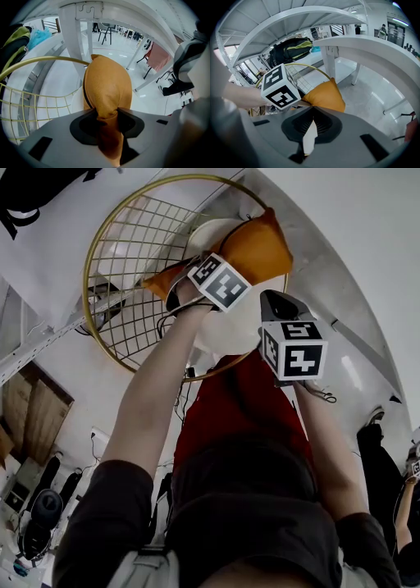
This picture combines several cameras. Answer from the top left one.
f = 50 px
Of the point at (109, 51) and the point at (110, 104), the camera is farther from the point at (109, 51).
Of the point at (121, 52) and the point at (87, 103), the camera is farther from the point at (121, 52).
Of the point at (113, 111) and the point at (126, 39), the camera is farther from the point at (126, 39).
